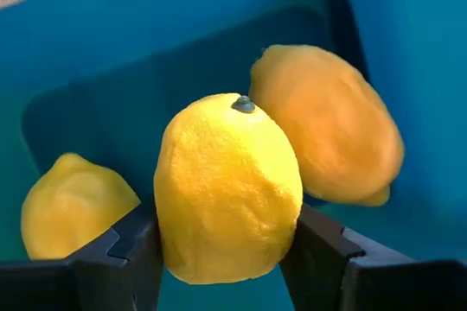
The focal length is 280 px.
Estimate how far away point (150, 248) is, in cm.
7.1
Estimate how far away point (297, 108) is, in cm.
10.7
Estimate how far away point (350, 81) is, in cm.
10.2
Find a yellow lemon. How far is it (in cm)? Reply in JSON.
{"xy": [228, 186], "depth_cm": 7.6}
